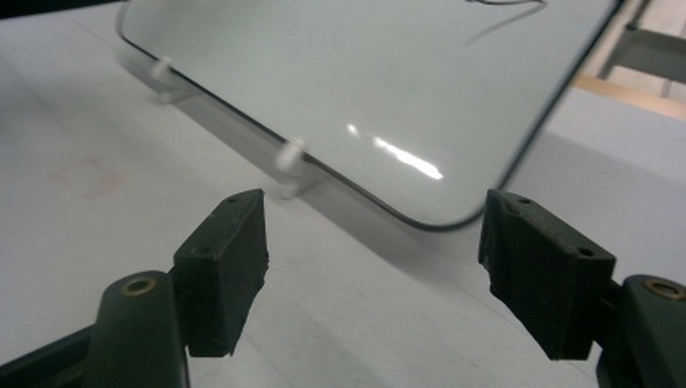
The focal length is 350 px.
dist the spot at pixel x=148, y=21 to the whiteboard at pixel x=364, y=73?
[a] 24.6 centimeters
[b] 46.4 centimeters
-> a
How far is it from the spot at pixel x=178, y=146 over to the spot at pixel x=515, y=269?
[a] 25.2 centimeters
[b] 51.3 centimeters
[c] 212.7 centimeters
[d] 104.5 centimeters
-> a
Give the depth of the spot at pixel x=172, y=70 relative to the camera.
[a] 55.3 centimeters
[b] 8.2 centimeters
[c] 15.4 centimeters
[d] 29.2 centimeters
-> d
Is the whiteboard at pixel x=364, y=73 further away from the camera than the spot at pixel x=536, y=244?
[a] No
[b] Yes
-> b
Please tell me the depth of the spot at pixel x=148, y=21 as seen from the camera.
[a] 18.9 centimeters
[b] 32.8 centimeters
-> b
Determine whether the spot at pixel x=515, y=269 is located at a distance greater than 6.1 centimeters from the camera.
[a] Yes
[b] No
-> a
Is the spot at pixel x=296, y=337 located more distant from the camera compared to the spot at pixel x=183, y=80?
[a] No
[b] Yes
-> a
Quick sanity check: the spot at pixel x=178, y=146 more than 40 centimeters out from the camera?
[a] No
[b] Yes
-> a
